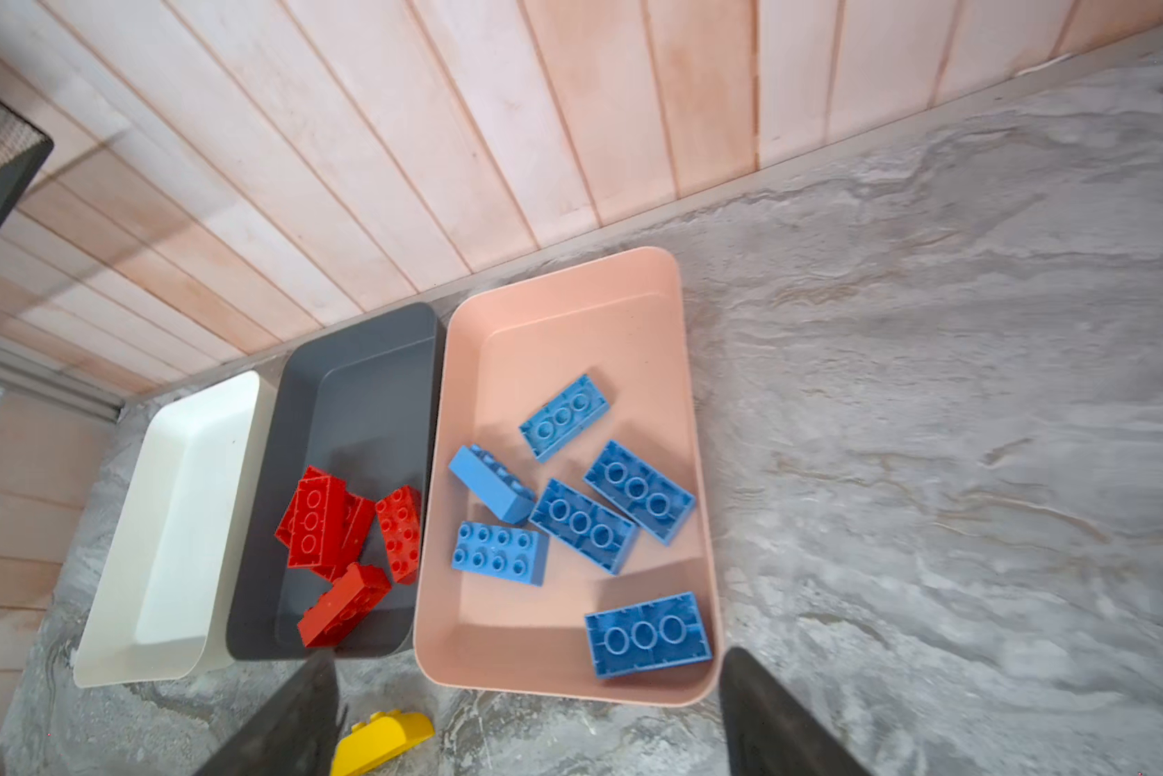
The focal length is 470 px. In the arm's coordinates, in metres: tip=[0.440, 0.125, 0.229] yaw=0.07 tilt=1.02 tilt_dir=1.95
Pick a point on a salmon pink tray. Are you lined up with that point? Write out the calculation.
Salmon pink tray: pixel (593, 320)
Going straight down, the gripper lands at: (678, 669)
Offset right in the image ≈ -0.035 m
Offset up in the image ≈ 0.236 m
Image right, in the arm's axes = (cos(yaw), sin(yaw)) = (cos(0.07), sin(0.07)) = (0.998, 0.070)
Image up, in the arm's axes = (-sin(yaw), cos(yaw)) = (-0.070, 0.998)
Move = offset right × image right + offset up × image up = -0.035 × (0.998, 0.070) + 0.236 × (-0.070, 0.998) = (-0.051, 0.233) m
New position = tip + move = (0.440, 0.125) + (-0.051, 0.233) = (0.389, 0.358) m
Distance to move = √((-0.051)² + 0.233²) = 0.239 m
Lined up (within 0.02 m)? 0.239 ≥ 0.02, so no
